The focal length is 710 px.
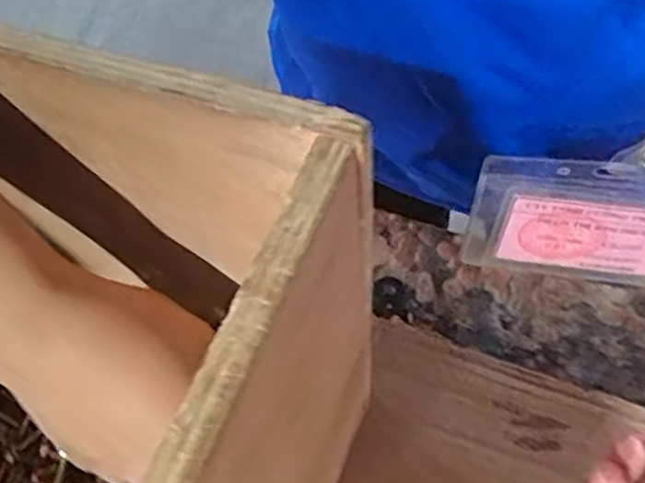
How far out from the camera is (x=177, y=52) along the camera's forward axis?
6.159 feet

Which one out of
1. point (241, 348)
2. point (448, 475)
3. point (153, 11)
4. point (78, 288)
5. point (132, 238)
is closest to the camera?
point (241, 348)

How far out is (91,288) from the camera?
0.253 m

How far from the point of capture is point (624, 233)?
0.999 ft

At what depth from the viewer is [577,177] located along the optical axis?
0.914 feet

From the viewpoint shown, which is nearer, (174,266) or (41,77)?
(41,77)

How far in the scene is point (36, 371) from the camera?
0.800 feet

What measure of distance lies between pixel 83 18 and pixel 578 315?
181.5 centimetres

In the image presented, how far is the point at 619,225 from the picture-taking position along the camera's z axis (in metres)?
0.301

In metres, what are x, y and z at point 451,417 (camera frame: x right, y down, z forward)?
(0.073, 0.099, 0.403)

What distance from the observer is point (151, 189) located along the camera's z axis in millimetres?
269

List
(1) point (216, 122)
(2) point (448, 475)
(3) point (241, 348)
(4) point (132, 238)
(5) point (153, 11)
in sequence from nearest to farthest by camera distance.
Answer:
(3) point (241, 348), (1) point (216, 122), (4) point (132, 238), (2) point (448, 475), (5) point (153, 11)

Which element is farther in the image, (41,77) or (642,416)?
(642,416)

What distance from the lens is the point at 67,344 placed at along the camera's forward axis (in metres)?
0.243

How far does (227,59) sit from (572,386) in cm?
159.9

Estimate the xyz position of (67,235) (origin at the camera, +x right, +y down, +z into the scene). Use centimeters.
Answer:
(-11.7, -0.3, 32.4)

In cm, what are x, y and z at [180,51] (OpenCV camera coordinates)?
(-38.2, -51.2, 189.4)

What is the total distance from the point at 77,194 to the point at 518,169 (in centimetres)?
19.8

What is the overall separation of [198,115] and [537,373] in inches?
11.12

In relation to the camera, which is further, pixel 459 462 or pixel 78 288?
pixel 459 462

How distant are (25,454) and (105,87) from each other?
21.8 cm

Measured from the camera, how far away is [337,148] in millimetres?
199

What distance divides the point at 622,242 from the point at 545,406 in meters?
0.132
